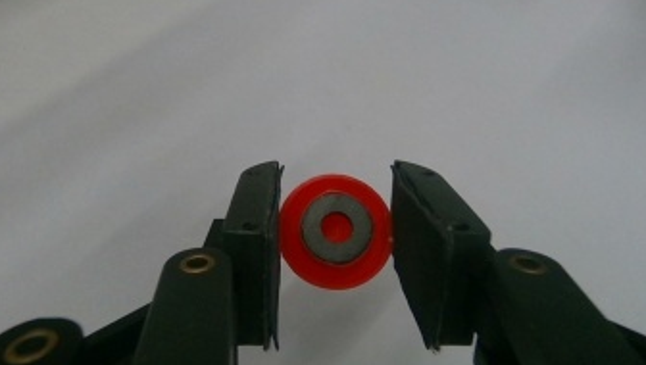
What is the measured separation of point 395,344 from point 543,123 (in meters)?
0.119

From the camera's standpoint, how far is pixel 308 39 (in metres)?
0.195

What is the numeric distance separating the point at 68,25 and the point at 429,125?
0.169 meters

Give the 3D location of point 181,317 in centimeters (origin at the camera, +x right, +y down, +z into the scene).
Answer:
(-2.0, 1.9, 5.7)

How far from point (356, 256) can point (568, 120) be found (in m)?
0.150

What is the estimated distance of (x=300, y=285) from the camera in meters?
0.143

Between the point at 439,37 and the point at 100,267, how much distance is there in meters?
0.179

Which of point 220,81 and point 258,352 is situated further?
point 220,81

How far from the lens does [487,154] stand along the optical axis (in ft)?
0.583

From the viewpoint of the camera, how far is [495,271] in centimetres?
7.0

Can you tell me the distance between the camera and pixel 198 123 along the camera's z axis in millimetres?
166

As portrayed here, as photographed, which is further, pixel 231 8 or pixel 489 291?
pixel 231 8

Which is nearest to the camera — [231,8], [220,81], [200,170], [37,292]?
[37,292]

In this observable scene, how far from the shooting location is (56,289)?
0.131m

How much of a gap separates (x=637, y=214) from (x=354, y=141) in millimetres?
116

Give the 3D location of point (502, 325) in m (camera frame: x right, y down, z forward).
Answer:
(0.027, 0.022, 0.066)

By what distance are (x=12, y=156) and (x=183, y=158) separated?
6.4cm

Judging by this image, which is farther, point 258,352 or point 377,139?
point 377,139

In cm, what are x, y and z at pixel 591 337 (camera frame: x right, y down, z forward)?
(3.5, 2.0, 5.7)

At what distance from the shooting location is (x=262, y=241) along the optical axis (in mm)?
75

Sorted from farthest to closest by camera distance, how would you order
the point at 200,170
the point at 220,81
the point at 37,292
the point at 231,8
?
1. the point at 231,8
2. the point at 220,81
3. the point at 200,170
4. the point at 37,292

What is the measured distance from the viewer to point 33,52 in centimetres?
17.2

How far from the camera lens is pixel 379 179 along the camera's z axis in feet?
0.543
